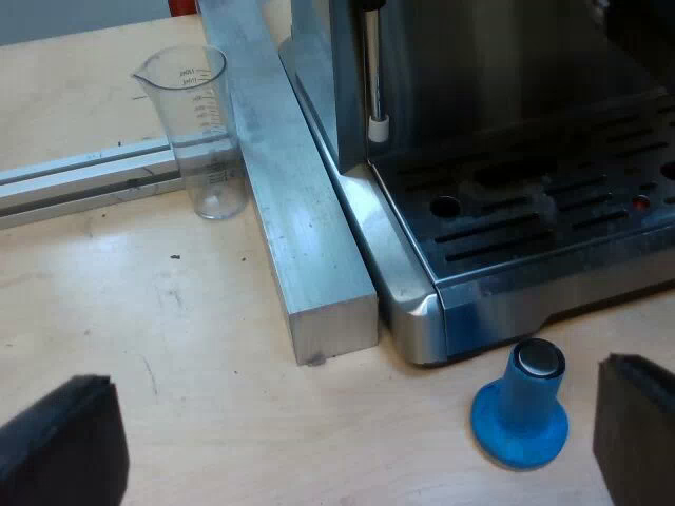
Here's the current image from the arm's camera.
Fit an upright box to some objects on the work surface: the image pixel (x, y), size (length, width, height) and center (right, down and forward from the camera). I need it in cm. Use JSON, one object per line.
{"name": "blue coffee tamper", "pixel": [518, 419], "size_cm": [4.8, 3.8, 7.0], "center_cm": [9.3, 7.8, 31.8]}

